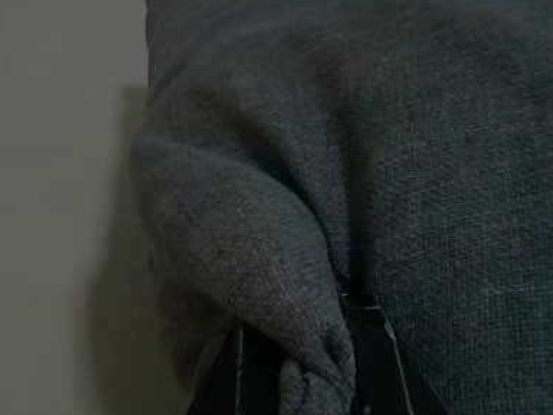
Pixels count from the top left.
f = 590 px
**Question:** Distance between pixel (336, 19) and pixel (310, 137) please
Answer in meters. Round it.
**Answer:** 0.03

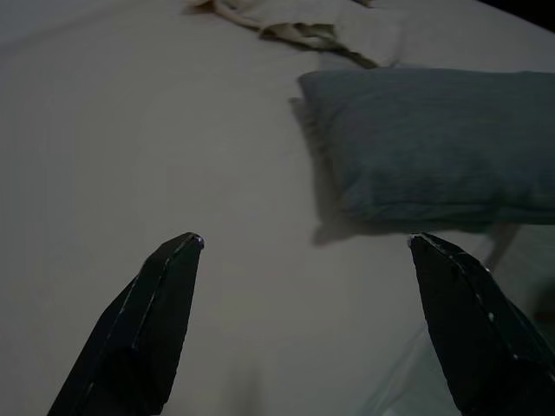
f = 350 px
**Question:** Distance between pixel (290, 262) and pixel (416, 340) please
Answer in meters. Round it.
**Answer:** 0.15

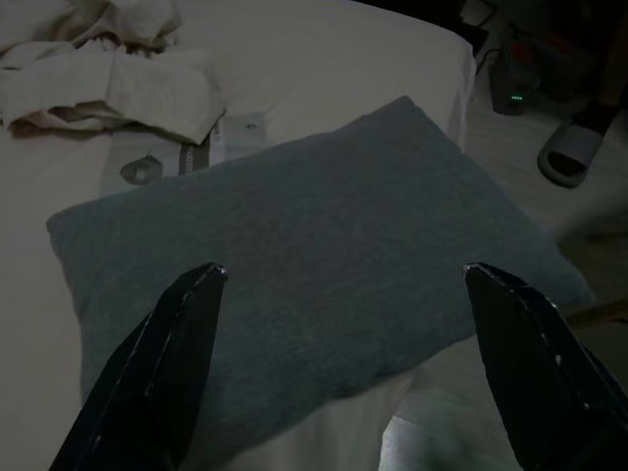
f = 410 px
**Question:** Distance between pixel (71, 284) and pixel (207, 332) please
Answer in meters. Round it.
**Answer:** 0.28

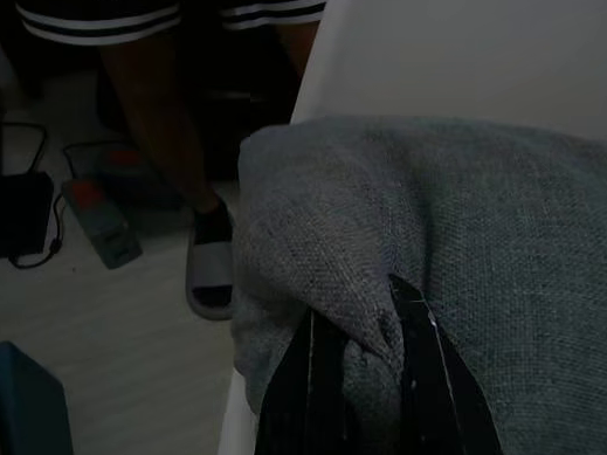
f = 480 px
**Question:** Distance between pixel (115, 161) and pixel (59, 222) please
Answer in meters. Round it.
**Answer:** 0.19

